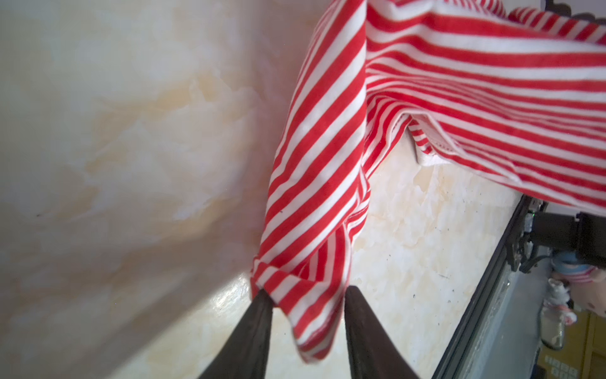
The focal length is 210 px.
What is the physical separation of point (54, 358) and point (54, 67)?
0.098 meters

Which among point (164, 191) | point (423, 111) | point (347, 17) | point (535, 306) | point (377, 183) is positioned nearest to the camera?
point (347, 17)

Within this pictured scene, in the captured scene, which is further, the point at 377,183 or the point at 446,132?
the point at 377,183

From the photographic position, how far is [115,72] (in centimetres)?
8.3

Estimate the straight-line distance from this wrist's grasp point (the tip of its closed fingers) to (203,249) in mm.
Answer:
54

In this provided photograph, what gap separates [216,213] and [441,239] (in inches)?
9.99

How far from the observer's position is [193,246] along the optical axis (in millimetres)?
101

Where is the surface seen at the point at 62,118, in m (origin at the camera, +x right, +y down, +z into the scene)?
(-0.087, -0.022, 0.076)

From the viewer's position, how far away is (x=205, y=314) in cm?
10.6

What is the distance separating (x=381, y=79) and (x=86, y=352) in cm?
16.7

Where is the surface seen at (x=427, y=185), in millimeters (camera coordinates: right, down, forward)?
(130, 2, 224)

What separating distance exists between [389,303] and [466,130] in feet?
0.504

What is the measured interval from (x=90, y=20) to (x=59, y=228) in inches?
2.86

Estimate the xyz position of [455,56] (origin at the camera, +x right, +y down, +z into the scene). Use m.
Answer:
(0.061, -0.048, 0.086)

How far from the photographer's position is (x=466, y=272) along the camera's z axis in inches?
11.58

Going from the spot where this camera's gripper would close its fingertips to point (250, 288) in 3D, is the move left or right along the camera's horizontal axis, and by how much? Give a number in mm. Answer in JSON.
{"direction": "left", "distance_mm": 29}

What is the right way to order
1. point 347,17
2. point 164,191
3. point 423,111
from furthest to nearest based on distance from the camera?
point 423,111 > point 164,191 > point 347,17

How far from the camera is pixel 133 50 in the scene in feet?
0.282

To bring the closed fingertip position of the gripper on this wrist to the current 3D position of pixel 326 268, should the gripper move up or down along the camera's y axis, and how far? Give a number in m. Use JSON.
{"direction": "up", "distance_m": 0.019}

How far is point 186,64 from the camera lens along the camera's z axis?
9.6 centimetres

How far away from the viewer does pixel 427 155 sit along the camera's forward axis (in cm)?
20.1

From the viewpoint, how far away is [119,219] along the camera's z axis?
3.37 inches

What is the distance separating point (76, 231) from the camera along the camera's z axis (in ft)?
0.260

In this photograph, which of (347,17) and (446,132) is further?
(446,132)

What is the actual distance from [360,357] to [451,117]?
0.111 meters

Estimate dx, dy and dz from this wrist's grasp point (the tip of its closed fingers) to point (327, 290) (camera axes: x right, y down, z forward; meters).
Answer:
(0.010, -0.013, -0.012)

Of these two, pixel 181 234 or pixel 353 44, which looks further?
pixel 181 234
